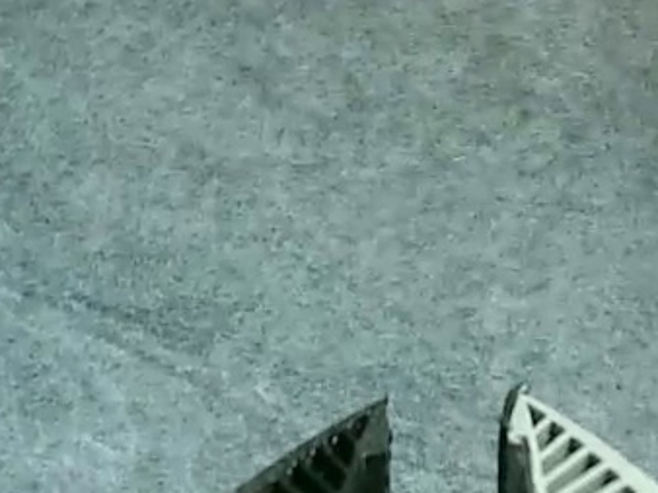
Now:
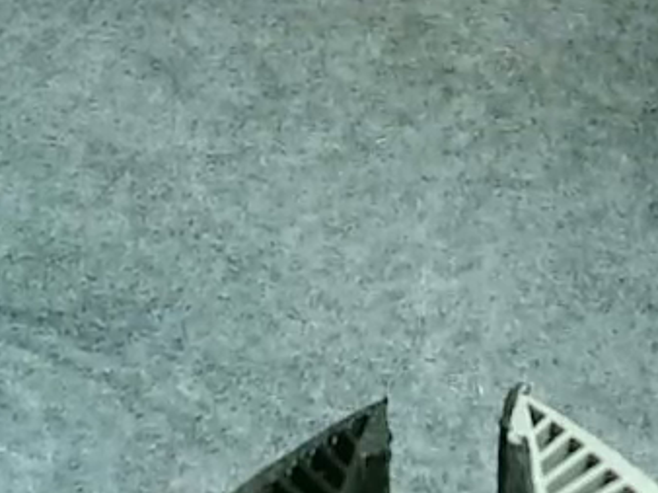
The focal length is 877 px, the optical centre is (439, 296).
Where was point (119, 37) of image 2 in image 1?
[212, 43]
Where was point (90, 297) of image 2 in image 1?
[176, 297]
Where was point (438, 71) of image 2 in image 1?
[518, 92]
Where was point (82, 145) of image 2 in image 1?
[173, 147]
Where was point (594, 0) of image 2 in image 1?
out of view
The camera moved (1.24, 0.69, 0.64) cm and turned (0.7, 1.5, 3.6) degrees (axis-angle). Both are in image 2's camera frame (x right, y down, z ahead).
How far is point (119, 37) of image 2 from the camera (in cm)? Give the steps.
In image 1: (212, 43)
Lens distortion: small
With the camera's turn undone = (212, 43) rotated by (-0.7, -1.5, -3.6) degrees = (173, 68)
Shift in x = 173 - 119 = 54 px
Pixels from centre = 173 - 439 = -266 px
Depth = (focal length * move right - pixels from centre * move ahead) / shift = (877 * 1.24 - (-266) * 0.64) / 54 = (1087.48 - (-170.24)) / 54 = 1257.72 / 54 = 23.3 cm
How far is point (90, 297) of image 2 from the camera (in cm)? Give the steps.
In image 1: (176, 297)
Lens distortion: small
With the camera's turn undone = (176, 297) rotated by (-0.7, -1.5, -3.6) degrees = (152, 325)
Shift in x = 152 - 90 = 62 px
Pixels from centre = 152 - 439 = -287 px
Depth = (focal length * move right - pixels from centre * move ahead) / shift = (877 * 1.24 - (-287) * 0.64) / 62 = (1087.48 - (-183.68)) / 62 = 1271.16 / 62 = 20.5 cm
